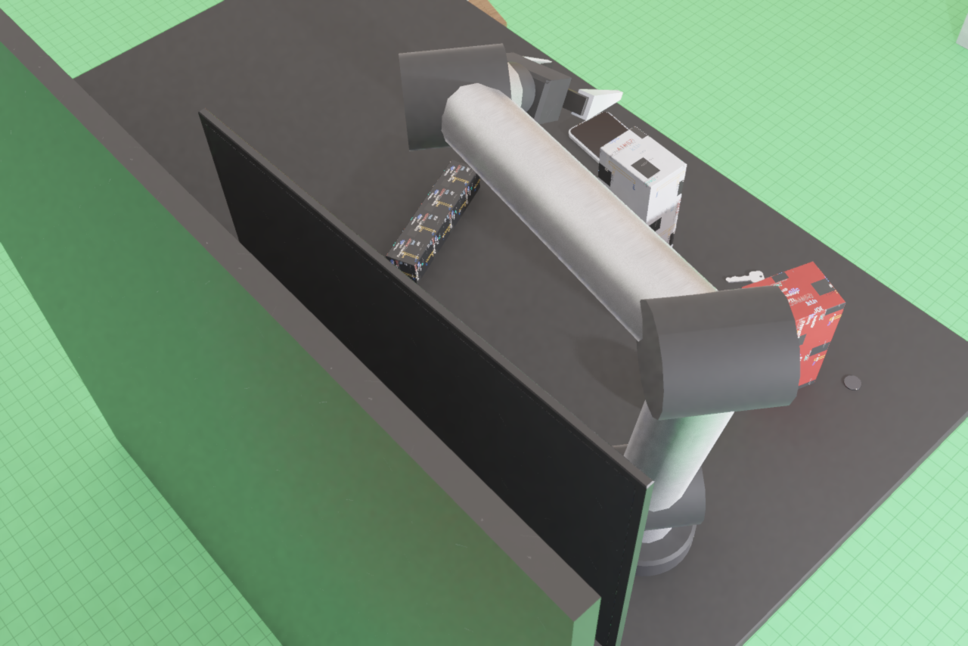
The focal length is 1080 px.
Who's closer to the camera, the coin at (852, 383) or the point at (705, 377)?
Answer: Out of the coin at (852, 383) and the point at (705, 377), closest to the camera is the point at (705, 377).
How far into the scene is the box at (434, 220), counting from the camera? Use feet. No need to be exact.
Answer: Relative to the camera, the box at (434, 220) sits at a depth of 5 feet.
Can you tell how far the key at (750, 277) is from the camera? Use feet. No need to be exact.
Answer: The depth of the key at (750, 277) is 5 feet.
What is the true 3D distance from the coin at (852, 383) to the point at (705, 377)? Use feet. No need to be exact.
Answer: The point at (705, 377) lies at a distance from the coin at (852, 383) of about 2 feet.
Any idea how far the point at (178, 479) is from the key at (750, 277)? Use feet. No need to be exact.
Answer: The segment joining the point at (178, 479) and the key at (750, 277) has a length of 3 feet.
